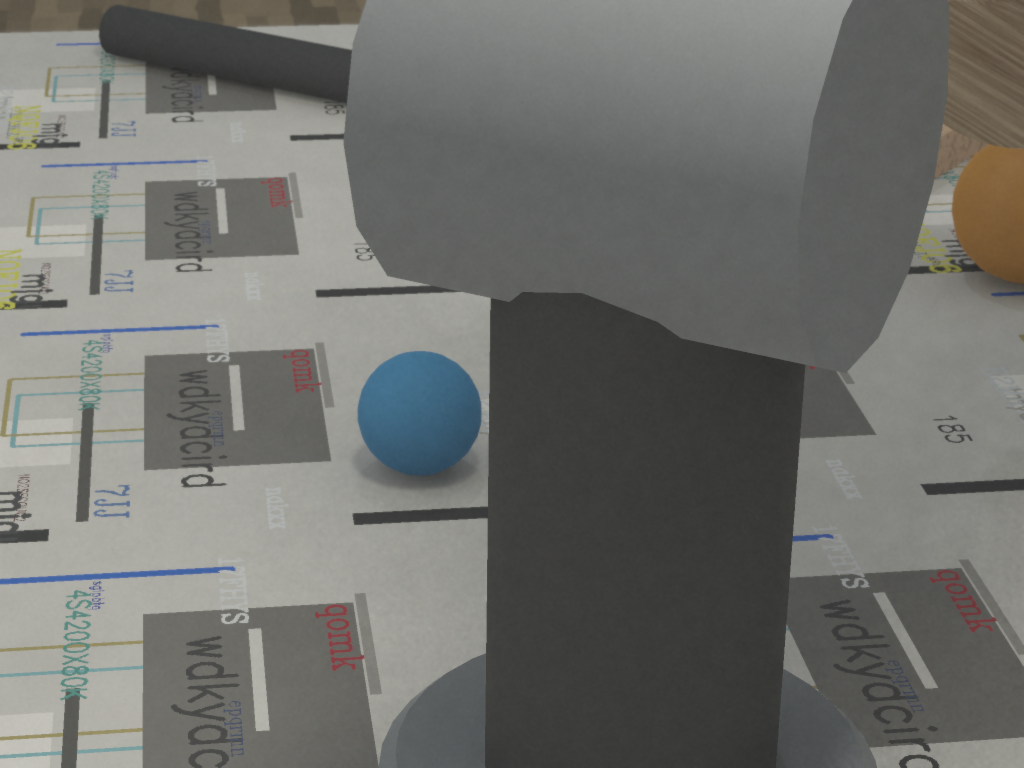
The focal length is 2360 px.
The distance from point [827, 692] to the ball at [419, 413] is 16.5 cm.
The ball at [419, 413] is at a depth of 73.6 cm.
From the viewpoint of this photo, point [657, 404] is 48.0 cm away.
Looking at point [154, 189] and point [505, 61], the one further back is point [154, 189].
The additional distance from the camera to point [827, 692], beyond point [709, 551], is 14.8 cm.
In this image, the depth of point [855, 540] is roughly 72.5 cm.
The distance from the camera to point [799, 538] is 72.6 cm.
